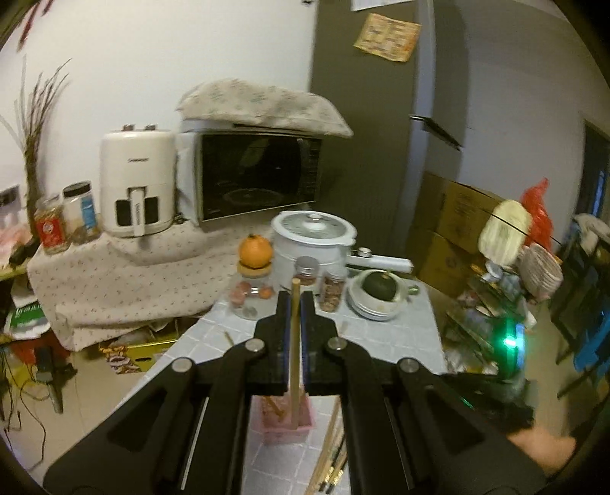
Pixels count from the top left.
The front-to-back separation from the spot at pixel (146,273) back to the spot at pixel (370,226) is 346 millimetres.
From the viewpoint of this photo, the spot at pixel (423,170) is 710 millimetres away.
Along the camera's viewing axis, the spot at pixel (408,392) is 48 millimetres out.
